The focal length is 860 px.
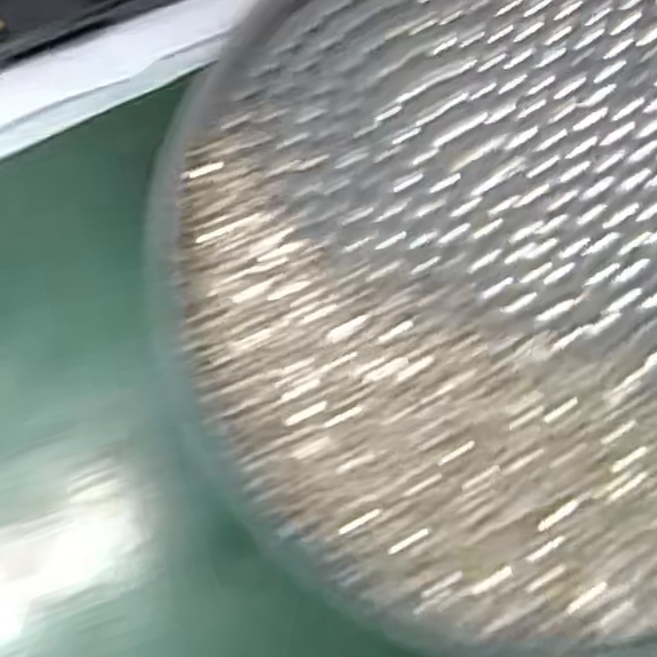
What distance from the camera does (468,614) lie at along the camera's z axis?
122 millimetres

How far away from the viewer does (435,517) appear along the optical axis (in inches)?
4.89

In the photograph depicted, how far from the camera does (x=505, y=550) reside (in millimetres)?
123

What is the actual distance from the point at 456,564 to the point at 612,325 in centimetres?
4.3

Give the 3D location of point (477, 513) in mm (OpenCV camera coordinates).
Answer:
(21, 26, 124)

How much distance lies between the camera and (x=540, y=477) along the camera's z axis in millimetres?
125

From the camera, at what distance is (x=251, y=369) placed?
12.8 cm

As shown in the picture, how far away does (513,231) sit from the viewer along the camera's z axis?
0.14 meters

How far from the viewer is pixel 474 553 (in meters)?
0.12

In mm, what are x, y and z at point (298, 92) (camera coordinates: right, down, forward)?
(-5, -39, 138)

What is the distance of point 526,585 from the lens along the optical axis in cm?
12.2

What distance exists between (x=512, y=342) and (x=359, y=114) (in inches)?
1.72

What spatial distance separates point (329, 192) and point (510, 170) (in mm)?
30

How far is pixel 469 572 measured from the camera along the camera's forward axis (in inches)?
4.80

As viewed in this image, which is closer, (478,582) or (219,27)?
(478,582)

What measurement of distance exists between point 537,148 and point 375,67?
30 millimetres

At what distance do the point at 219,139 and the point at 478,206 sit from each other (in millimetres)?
43

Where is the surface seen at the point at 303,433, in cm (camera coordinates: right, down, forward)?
(-0.3, 1.5, 12.7)
